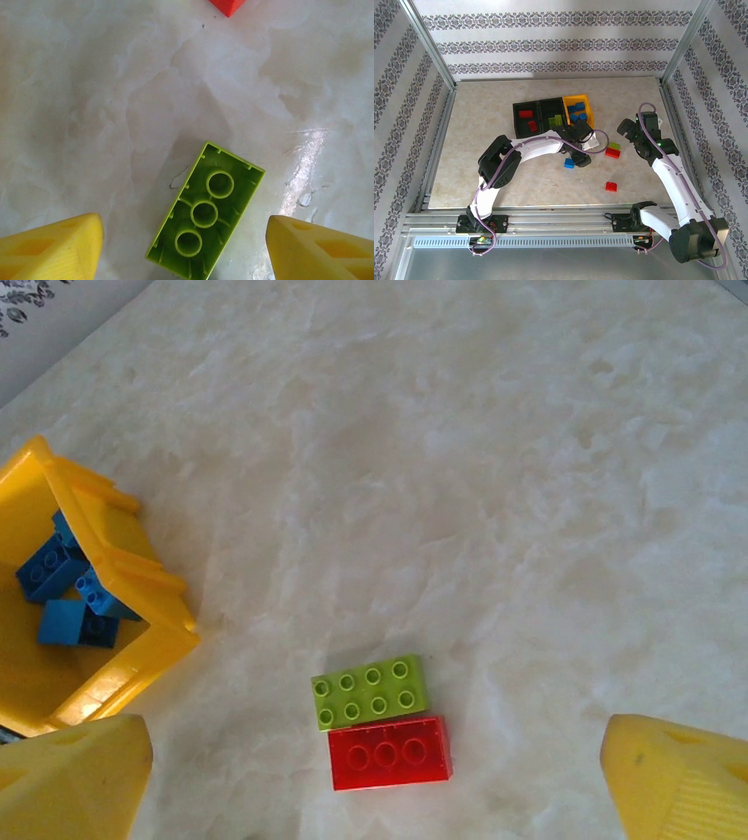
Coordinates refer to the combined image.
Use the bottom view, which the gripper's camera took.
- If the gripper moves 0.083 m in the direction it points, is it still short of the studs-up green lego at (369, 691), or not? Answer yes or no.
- yes
